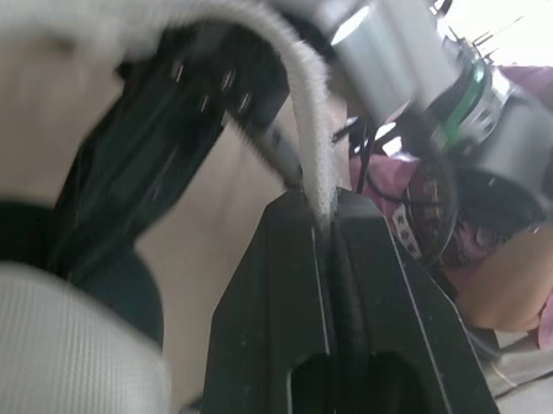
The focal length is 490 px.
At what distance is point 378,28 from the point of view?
116 millimetres

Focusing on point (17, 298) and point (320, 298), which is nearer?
point (320, 298)

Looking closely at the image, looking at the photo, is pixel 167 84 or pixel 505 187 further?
pixel 505 187

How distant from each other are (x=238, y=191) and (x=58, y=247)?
0.505 feet

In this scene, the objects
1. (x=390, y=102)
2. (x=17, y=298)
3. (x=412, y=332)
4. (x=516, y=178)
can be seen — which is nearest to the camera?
(x=412, y=332)

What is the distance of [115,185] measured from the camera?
0.140 m

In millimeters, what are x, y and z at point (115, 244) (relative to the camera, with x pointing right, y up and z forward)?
(-48, -11, 145)

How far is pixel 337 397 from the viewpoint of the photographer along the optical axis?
0.202 ft

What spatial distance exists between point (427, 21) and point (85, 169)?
103mm

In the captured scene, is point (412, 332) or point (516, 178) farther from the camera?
point (516, 178)

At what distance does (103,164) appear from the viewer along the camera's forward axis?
0.141 meters

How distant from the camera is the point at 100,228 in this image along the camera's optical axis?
0.461 ft

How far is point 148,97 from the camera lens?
0.496 ft

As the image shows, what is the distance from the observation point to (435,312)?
2.47 inches

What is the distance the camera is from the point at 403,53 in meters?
0.121

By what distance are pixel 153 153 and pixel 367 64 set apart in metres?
0.069

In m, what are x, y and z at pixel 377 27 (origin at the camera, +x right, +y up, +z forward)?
(0.024, 0.044, 0.116)

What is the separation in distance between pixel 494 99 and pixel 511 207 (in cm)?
6.3

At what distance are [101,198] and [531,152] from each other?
0.762 feet

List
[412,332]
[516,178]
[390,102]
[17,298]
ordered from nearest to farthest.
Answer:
[412,332]
[17,298]
[390,102]
[516,178]

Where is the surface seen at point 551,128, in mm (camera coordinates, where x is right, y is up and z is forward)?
(156, 45, 273)

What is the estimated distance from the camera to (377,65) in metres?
0.119
